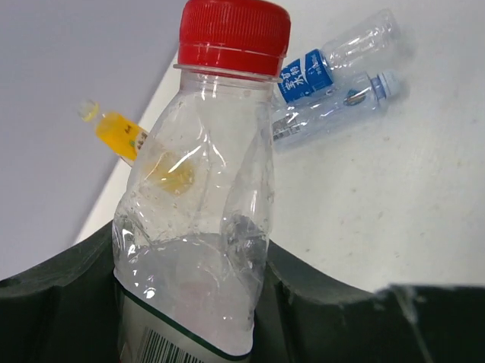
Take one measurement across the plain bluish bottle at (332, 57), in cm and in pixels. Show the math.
True size ≈ 5.7 cm
Edges: (325, 44), (345, 79)
Apparent size = √((345 - 325)² + (79 - 44)²) = 40 px
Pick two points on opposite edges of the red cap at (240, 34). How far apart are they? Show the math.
True size ≈ 3.0 cm
Edges: (181, 27), (288, 40)
Apparent size = √((288 - 181)² + (40 - 27)²) = 108 px
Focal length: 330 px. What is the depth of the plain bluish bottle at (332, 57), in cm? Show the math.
Depth = focal length · true size / apparent size = 330 · 5.7 / 40 = 47.0 cm
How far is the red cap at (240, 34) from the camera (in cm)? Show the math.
Depth = focal length · true size / apparent size = 330 · 3.0 / 108 = 9.2 cm
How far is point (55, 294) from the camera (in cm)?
6.5
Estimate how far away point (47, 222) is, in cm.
66.4
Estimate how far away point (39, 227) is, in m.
0.656
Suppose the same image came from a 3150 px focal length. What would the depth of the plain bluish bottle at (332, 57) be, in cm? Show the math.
Depth = focal length · true size / apparent size = 3150 · 5.7 / 40 = 448.9 cm
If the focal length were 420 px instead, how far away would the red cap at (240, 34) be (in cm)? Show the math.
Depth = focal length · true size / apparent size = 420 · 3.0 / 108 = 11.7 cm
